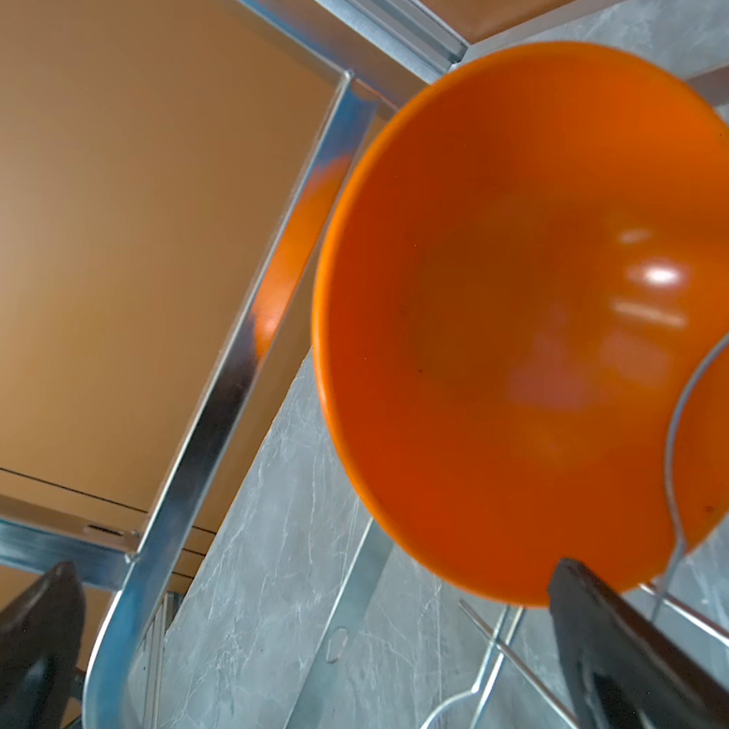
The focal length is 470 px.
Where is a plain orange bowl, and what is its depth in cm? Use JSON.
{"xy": [557, 242], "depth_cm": 11.8}
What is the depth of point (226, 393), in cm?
14.4
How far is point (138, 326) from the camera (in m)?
0.548
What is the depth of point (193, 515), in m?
0.144
